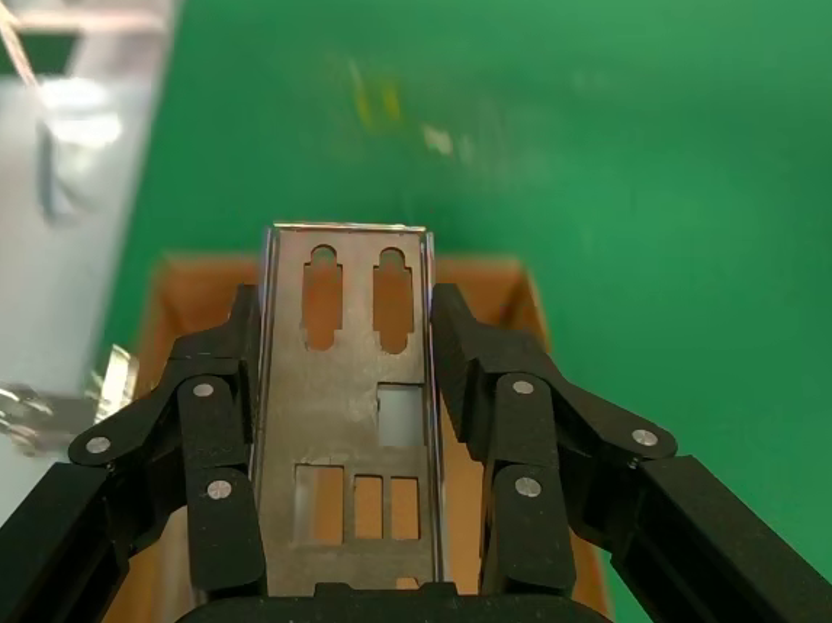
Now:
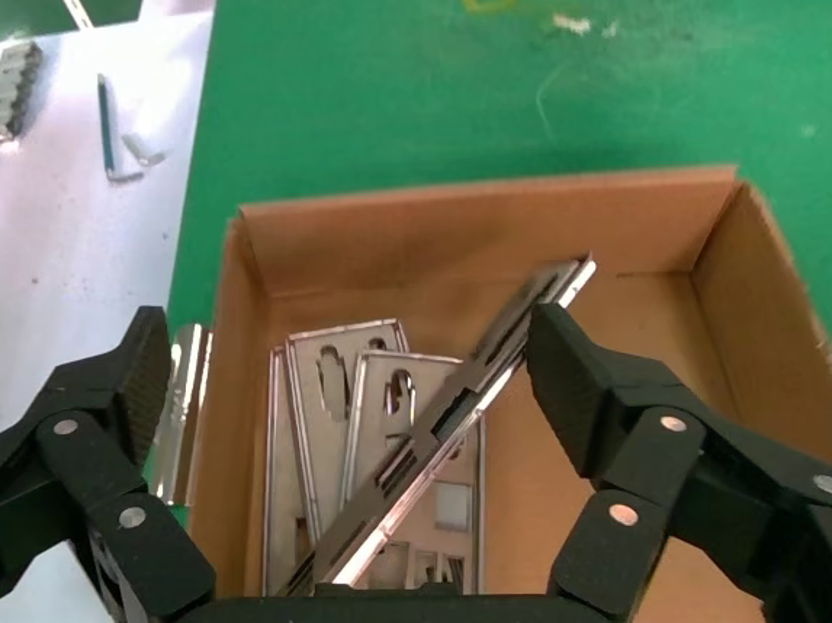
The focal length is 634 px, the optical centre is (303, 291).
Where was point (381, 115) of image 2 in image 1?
[284, 194]
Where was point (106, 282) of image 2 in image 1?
[33, 310]
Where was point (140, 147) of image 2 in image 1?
[72, 189]
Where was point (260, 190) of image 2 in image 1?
[182, 245]
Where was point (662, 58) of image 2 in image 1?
[497, 175]
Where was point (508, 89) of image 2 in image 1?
[384, 185]
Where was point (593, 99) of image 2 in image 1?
[444, 200]
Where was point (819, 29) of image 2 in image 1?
[604, 168]
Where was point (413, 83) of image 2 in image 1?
[312, 172]
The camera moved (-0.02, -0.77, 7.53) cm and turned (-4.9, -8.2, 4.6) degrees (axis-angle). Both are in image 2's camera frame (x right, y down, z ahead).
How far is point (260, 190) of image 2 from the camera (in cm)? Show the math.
In image 1: (182, 245)
Lens distortion: small
With the camera's turn undone = (182, 245) rotated by (4.9, 8.2, -4.6) degrees = (268, 197)
Disparity in x = 268 - 260 = 8 px, too small to triangulate
Estimated depth ≈ 31.0 cm
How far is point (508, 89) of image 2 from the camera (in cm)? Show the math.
In image 1: (384, 185)
Lens distortion: small
With the camera's turn undone = (384, 185) rotated by (4.9, 8.2, -4.6) degrees = (469, 114)
Disparity in x = 469 - 508 = -39 px
Pixels from centre = 469 - 303 = 166 px
Depth = (focal length * move right - pixels from centre * move ahead) / disparity = (634 * (-0.02) - 166 * 7.53) / (-39) = (-12.68 - 1249.98) / (-39) = -1262.66 / (-39) = 32.4 cm
